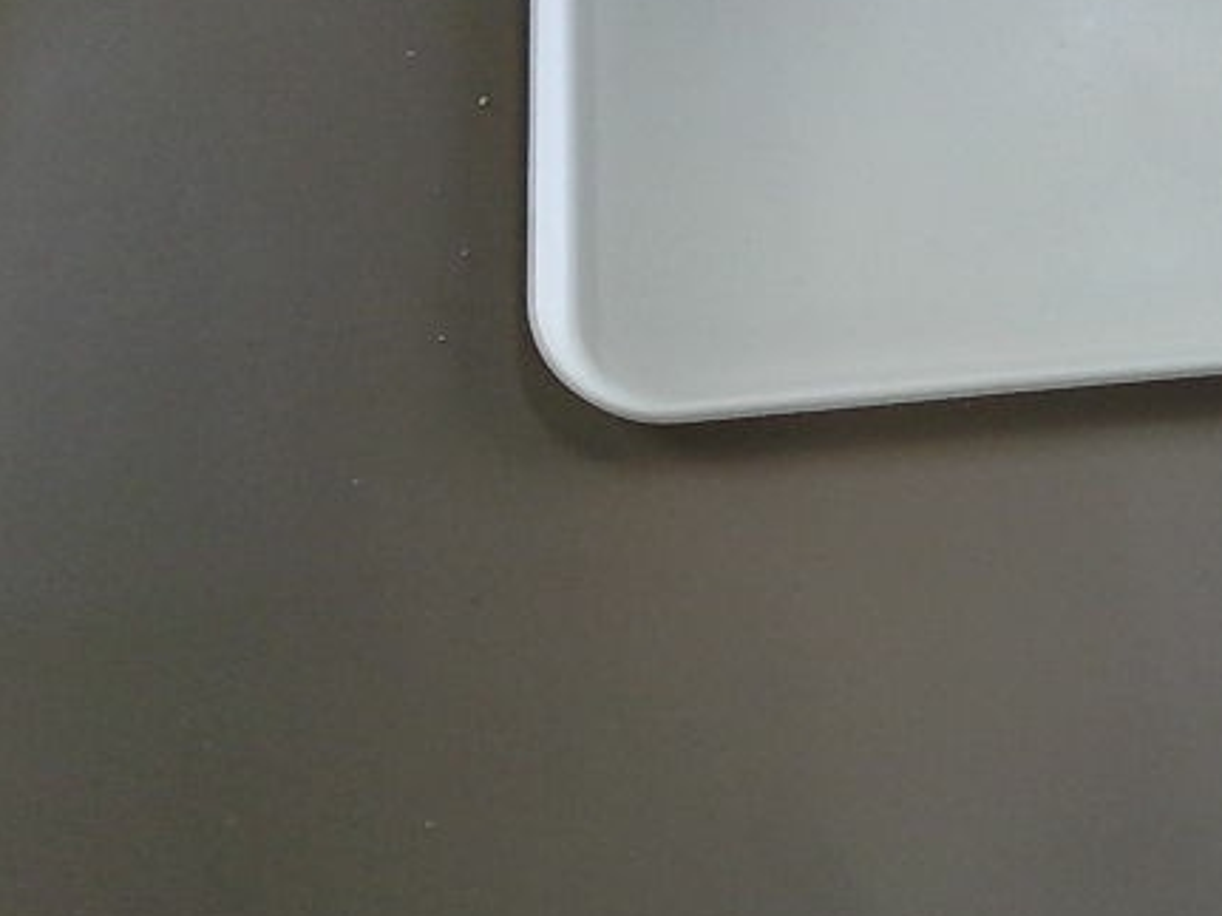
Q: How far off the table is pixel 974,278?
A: About 0.0 cm
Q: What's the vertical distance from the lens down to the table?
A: About 29.9 cm
